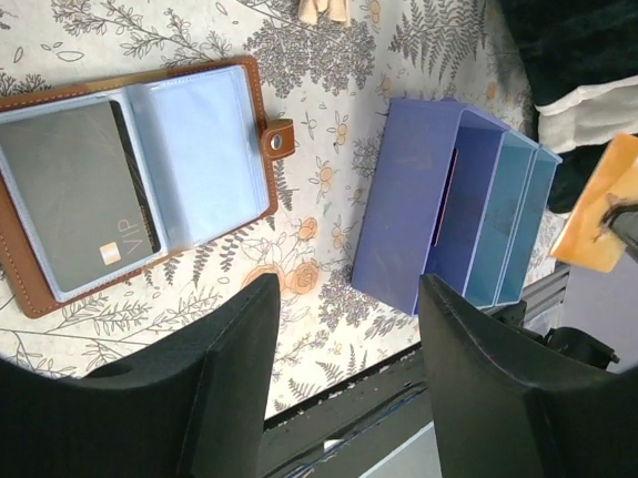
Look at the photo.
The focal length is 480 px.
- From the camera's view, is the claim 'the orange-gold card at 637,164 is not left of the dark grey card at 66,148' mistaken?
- No
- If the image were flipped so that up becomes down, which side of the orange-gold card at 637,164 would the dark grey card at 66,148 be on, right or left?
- Left
